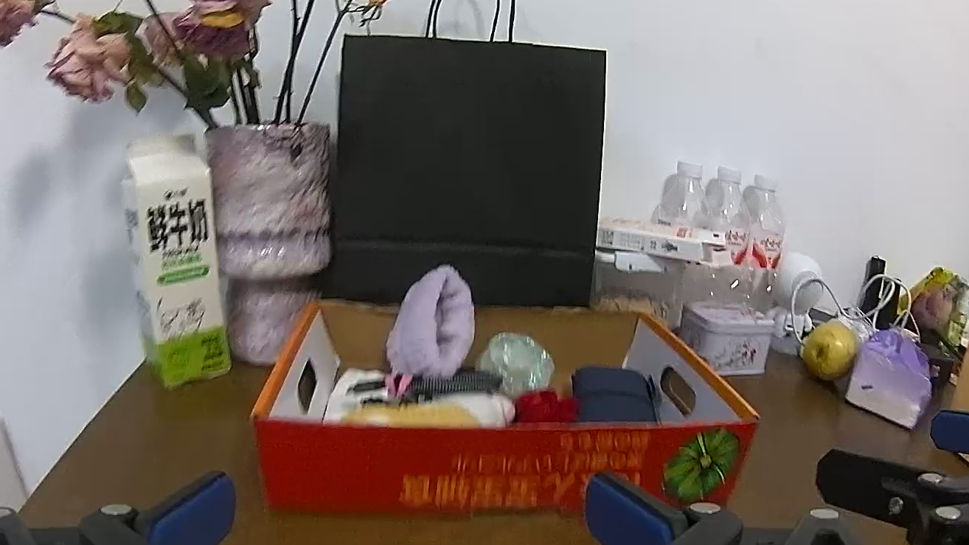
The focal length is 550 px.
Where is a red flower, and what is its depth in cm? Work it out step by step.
Location: (543, 405)
Edge pixels: (514, 406), (576, 406)
Apparent size = 576 - 514 = 62 px
Real size ≈ 4.8 cm
Distance from the camera = focal length · real size / apparent size = 550 · 4.8 / 62 = 42.6 cm
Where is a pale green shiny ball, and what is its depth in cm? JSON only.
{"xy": [515, 357], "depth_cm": 44.6}
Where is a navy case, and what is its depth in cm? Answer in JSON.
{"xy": [613, 394], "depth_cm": 42.5}
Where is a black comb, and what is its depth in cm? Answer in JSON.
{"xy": [451, 380], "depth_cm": 39.6}
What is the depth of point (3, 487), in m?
0.724
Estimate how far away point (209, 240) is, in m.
0.479
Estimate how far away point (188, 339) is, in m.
0.492
